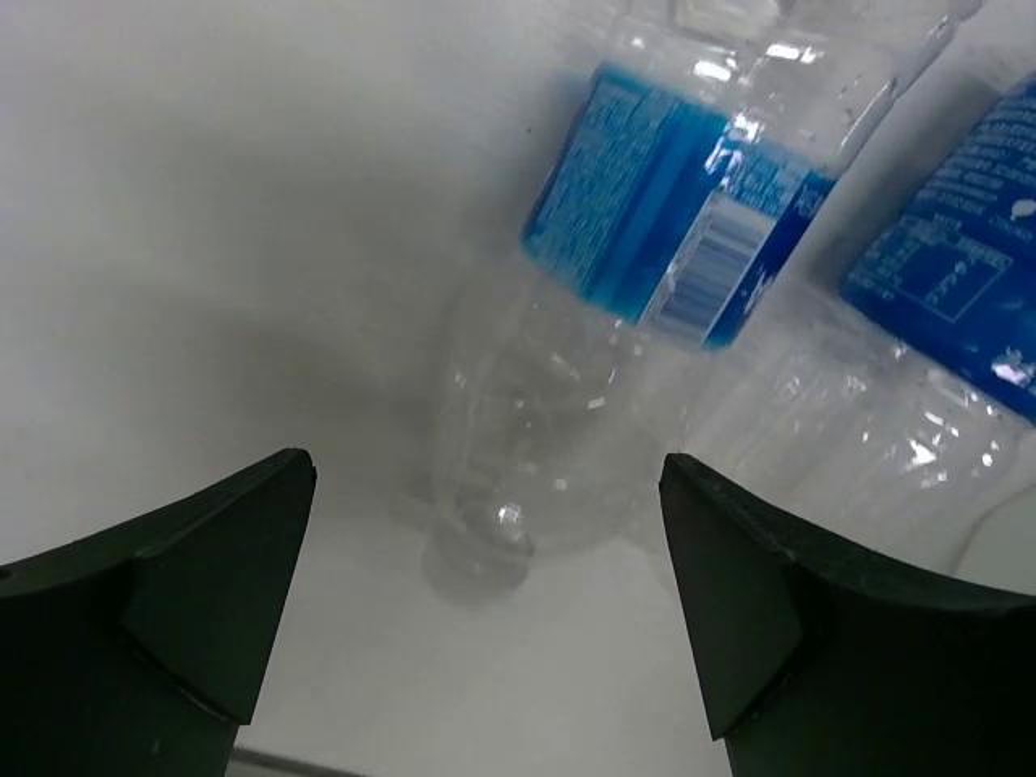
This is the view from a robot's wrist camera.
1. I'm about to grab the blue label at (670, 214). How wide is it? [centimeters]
5.3 centimeters
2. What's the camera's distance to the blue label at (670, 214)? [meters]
0.124 meters
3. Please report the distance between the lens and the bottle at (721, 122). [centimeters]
11.7 centimeters
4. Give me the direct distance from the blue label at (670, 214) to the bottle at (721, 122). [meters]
0.018 meters
